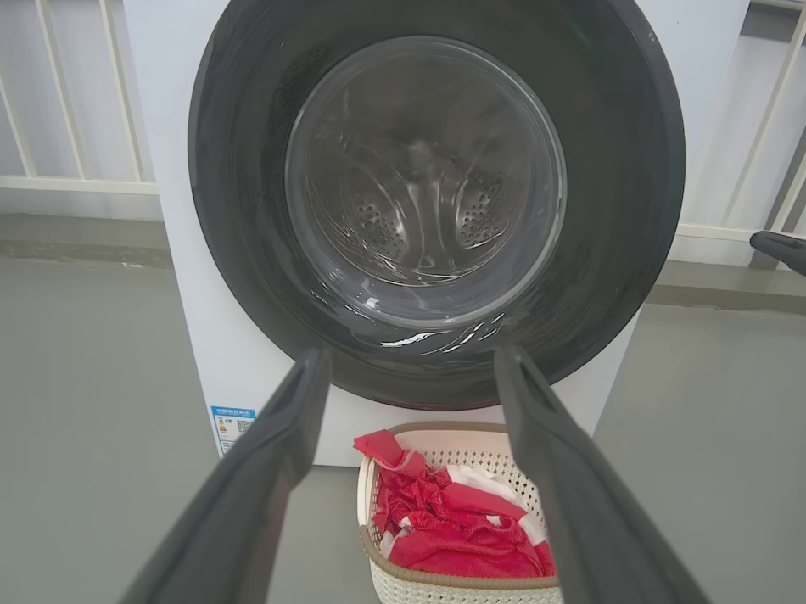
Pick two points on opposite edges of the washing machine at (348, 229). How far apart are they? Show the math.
Actual size ≈ 55.7 cm
Opposite edges: (166, 229), (674, 229)
Size in the image = 674 - 166 = 508 px
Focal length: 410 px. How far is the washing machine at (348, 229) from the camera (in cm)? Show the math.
Depth = focal length × actual size / size in the image = 410 × 55.7 / 508 = 45.0 cm
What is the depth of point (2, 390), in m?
0.823
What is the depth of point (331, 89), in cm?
42.3
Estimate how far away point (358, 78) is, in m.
0.418
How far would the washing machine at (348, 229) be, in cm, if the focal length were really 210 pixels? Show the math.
Depth = focal length × actual size / size in the image = 210 × 55.7 / 508 = 23.0 cm
